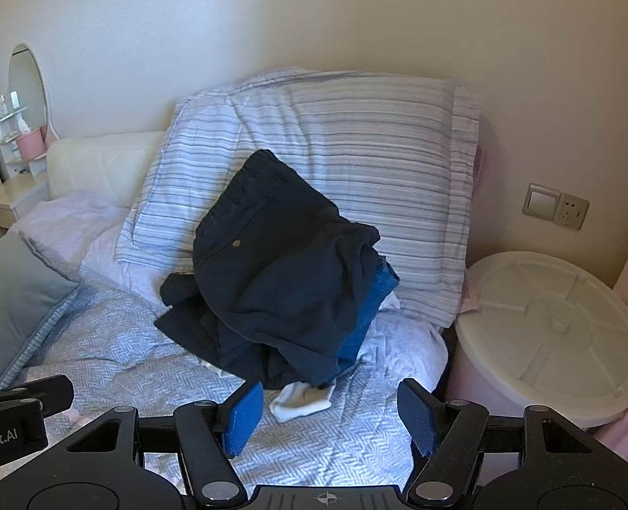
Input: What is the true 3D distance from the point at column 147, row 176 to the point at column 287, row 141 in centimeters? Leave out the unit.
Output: 36.1
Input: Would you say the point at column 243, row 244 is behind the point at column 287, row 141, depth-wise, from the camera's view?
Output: nope
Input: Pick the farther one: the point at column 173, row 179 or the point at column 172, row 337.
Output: point at column 173, row 179
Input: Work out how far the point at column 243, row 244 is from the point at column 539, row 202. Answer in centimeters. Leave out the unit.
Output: 74.8
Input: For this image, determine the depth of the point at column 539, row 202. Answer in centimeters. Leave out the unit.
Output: 81.6
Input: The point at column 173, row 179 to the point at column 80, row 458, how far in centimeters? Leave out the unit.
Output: 78.1
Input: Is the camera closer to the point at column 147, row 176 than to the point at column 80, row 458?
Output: nope
